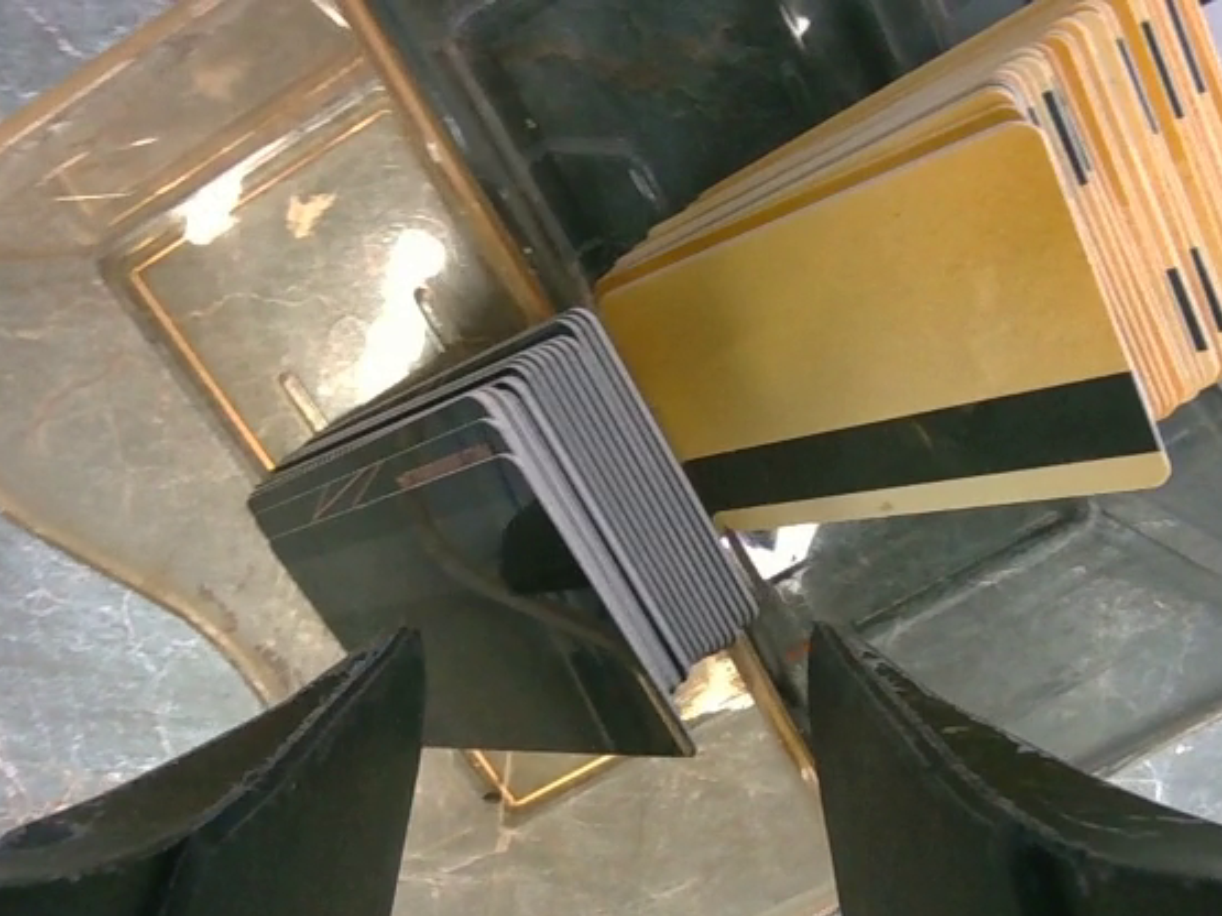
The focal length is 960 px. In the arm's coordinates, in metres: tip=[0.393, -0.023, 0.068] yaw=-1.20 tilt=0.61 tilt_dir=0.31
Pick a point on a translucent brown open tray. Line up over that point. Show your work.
Translucent brown open tray: pixel (5, 329)
Where the gripper would land: (612, 650)
Error right in the picture ≈ -0.116 m
Error up in the picture ≈ 0.047 m
Picture right, in the arm's axes = (cos(yaw), sin(yaw)) = (cos(-1.20), sin(-1.20)) = (0.362, -0.932)
Picture up, in the arm's axes = (-sin(yaw), cos(yaw)) = (0.932, 0.362)
Move = error right * picture right + error up * picture up = -0.116 * (0.362, -0.932) + 0.047 * (0.932, 0.362) = (0.002, 0.125) m
New position = tip + move = (0.393, -0.023) + (0.002, 0.125) = (0.395, 0.102) m
Length of the move = sqrt(0.002^2 + 0.125^2) = 0.125 m
Lined up before moving (within 0.02 m)? 0.125 >= 0.02, so no
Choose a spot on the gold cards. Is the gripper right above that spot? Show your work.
Gold cards: pixel (908, 329)
Where the gripper would land: (612, 650)
Error right in the picture ≈ 0.044 m
Error up in the picture ≈ 0.049 m
Picture right, in the arm's axes = (cos(yaw), sin(yaw)) = (cos(-1.20), sin(-1.20)) = (0.362, -0.932)
Picture up, in the arm's axes = (-sin(yaw), cos(yaw)) = (0.932, 0.362)
Move = error right * picture right + error up * picture up = 0.044 * (0.362, -0.932) + 0.049 * (0.932, 0.362) = (0.062, -0.023) m
New position = tip + move = (0.393, -0.023) + (0.062, -0.023) = (0.455, -0.046) m
Length of the move = sqrt(0.062^2 + (-0.023)^2) = 0.066 m
Lined up (within 0.02 m)? 0.066 >= 0.02, so no
